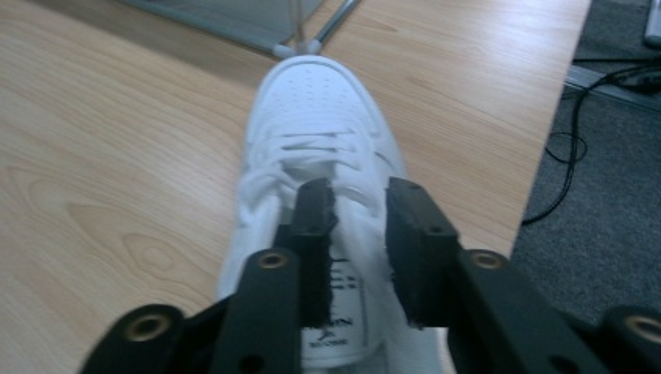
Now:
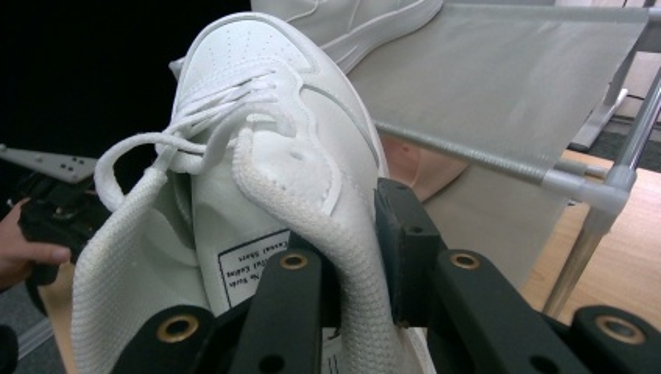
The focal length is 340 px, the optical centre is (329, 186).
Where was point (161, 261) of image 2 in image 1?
out of view
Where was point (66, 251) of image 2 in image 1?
out of view
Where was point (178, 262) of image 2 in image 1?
out of view
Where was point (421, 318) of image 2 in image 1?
on the gripper
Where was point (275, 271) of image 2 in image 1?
on the gripper
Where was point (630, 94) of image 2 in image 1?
out of view
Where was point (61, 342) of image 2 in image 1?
out of view
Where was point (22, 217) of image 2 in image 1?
out of view
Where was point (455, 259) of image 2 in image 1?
on the gripper
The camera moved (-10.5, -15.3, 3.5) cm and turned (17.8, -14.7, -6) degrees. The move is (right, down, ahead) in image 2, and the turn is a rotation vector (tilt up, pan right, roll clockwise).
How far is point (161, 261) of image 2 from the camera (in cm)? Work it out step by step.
Same point in image 1: out of view, so can't triangulate
Depth by eye: about 9.9 cm
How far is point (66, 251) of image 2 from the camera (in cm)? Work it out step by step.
Same point in image 1: out of view, so can't triangulate
Depth by eye: about 34.7 cm
